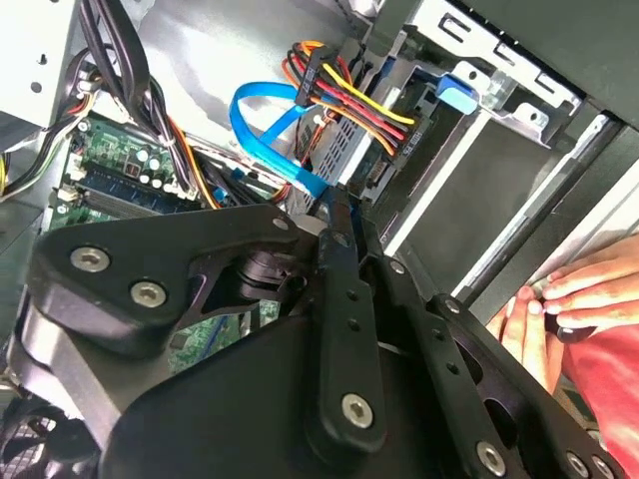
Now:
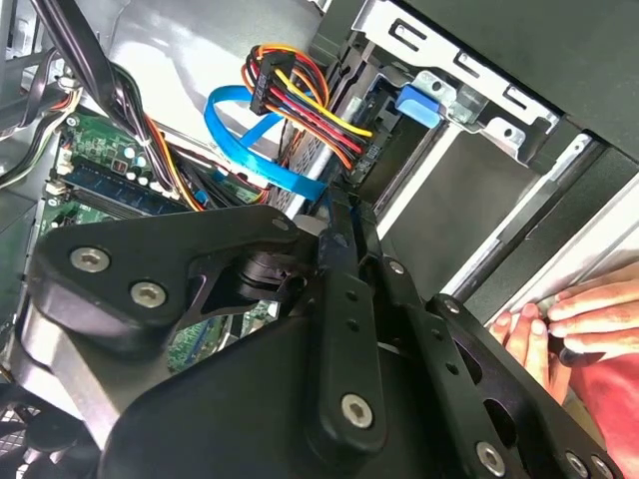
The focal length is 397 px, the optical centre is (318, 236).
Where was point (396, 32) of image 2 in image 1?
[445, 25]
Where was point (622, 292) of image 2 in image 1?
[610, 270]
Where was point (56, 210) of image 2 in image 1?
[65, 217]
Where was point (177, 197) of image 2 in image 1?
[193, 197]
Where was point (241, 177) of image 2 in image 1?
[252, 177]
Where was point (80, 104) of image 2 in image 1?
[91, 108]
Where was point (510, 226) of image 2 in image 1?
[534, 204]
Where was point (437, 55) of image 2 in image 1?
[479, 46]
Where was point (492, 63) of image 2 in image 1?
[527, 51]
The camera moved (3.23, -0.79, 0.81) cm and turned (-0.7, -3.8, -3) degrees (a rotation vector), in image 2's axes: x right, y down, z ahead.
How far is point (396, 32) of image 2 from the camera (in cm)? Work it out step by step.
Same point in image 1: (445, 25)
Lens distortion: small
Without the rotation = (445, 25) rotated by (0.7, 3.8, 3) degrees = (487, 21)
Parallax in x = 487 - 396 = 91 px
Pixels from centre = 487 - 318 = 169 px
Depth = (focal length × move right - pixels from centre × move ahead) / parallax = (397 × 3.23 - 169 × 0.81) / 91 = (1282.31 - 136.89) / 91 = 1145.42 / 91 = 12.6 cm
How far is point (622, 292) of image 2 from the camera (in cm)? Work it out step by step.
Same point in image 1: (610, 270)
Lens distortion: small
Without the rotation = (610, 270) rotated by (0.7, 3.8, 3) degrees = (650, 284)
Parallax in x = 650 - 622 = 28 px
Pixels from centre = 650 - 318 = 332 px
Depth = (focal length × move right - pixels from centre × move ahead) / parallax = (397 × 3.23 - 332 × 0.81) / 28 = (1282.31 - 268.92) / 28 = 1013.39 / 28 = 36.2 cm
